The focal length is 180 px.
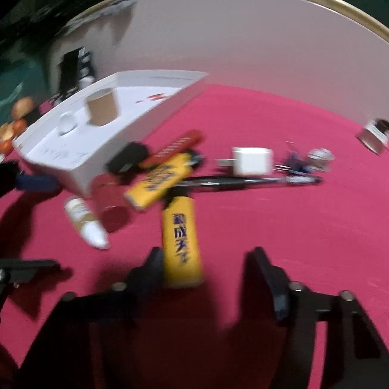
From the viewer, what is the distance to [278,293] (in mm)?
69

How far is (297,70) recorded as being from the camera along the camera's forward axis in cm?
26.7

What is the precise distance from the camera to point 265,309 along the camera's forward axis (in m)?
0.098

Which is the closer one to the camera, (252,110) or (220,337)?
(220,337)

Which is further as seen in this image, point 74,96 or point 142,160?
point 74,96

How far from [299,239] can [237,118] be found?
0.198 metres

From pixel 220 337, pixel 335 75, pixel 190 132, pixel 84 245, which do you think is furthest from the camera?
pixel 335 75

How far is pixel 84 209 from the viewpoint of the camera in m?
0.138

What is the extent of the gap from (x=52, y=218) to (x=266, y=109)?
34.9 cm

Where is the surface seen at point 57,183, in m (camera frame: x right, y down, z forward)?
(-0.159, -0.014, 0.169)

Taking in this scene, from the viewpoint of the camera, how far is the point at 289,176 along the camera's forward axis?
0.566 ft

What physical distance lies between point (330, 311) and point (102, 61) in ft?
2.078

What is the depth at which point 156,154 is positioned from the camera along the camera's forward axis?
0.181m

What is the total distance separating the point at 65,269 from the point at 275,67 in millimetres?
453

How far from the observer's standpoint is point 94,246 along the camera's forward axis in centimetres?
12.6

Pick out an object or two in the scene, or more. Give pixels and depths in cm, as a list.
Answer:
- plug (252, 161): 14.7 cm
- box (137, 126): 18.7 cm
- pen (239, 181): 15.5 cm

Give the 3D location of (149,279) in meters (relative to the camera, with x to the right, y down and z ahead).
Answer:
(-0.023, 0.043, 0.084)

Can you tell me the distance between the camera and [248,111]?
0.269m
